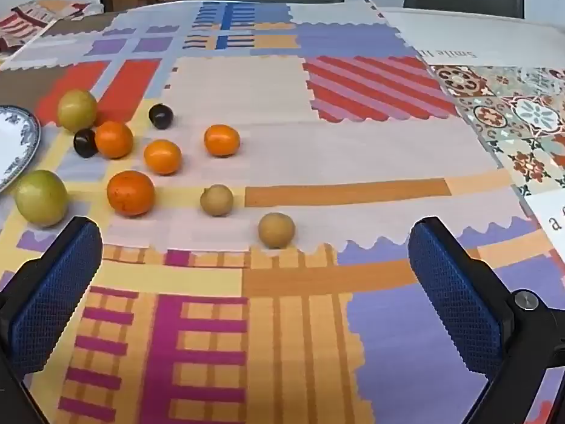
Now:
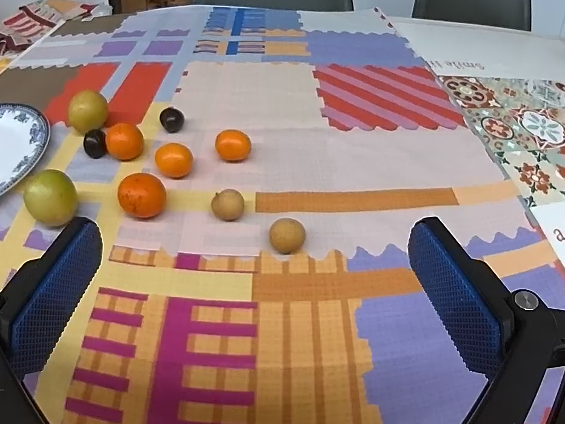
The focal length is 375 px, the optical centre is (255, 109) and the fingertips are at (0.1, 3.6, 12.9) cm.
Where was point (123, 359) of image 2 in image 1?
[114, 357]
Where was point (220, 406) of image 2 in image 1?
[211, 403]
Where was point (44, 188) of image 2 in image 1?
[34, 188]
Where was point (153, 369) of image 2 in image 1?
[144, 367]
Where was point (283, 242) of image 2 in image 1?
[272, 237]
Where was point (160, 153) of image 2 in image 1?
[148, 150]
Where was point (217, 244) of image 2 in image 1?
[206, 240]
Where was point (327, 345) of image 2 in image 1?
[318, 340]
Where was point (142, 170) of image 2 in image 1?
[131, 168]
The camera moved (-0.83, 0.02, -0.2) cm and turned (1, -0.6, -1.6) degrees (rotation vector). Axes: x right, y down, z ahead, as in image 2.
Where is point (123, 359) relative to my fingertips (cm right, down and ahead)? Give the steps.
Same point in image 1: (114, 357)
Lens distortion: too large to triangulate
Estimated depth ~ 19.2 cm
Right of the camera ~ -8.6 cm
Down from the camera ~ 16.2 cm
Offset = (right, down, depth) - fingertips = (-8.6, 16.2, 19.2) - (0.1, 3.6, 12.9) = (-8.7, 12.6, 6.3) cm
Is that point where the fingertips would close? no
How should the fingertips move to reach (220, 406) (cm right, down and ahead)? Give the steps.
Same point in image 1: (211, 403)
Lens distortion: too large to triangulate
Estimated depth ~ 17.0 cm
Right of the camera ~ -2.1 cm
Down from the camera ~ 17.7 cm
Offset = (right, down, depth) - fingertips = (-2.1, 17.7, 17.0) - (0.1, 3.6, 12.9) = (-2.2, 14.1, 4.1) cm
Is that point where the fingertips would close? no
